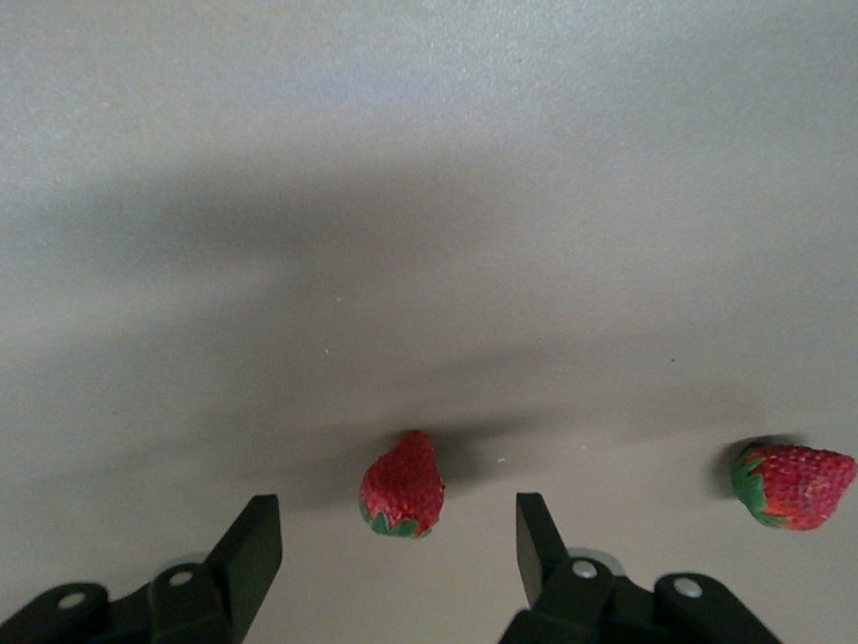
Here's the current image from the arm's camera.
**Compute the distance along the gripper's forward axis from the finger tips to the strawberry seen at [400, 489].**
1.3 centimeters.

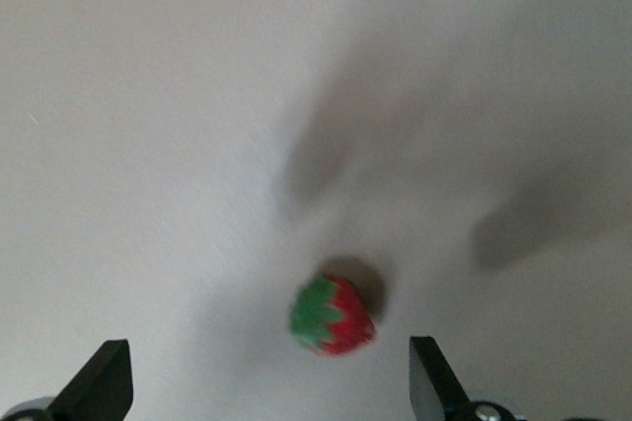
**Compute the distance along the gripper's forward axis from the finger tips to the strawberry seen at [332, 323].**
1.9 centimeters.

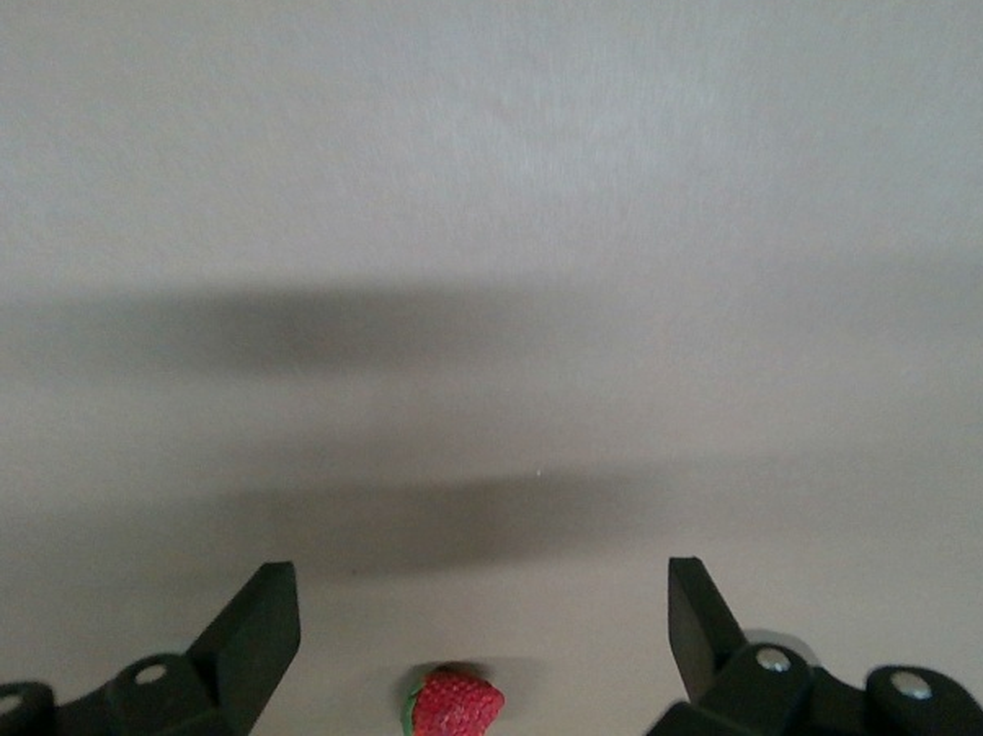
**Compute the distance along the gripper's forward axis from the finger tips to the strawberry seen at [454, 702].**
5.4 centimeters.

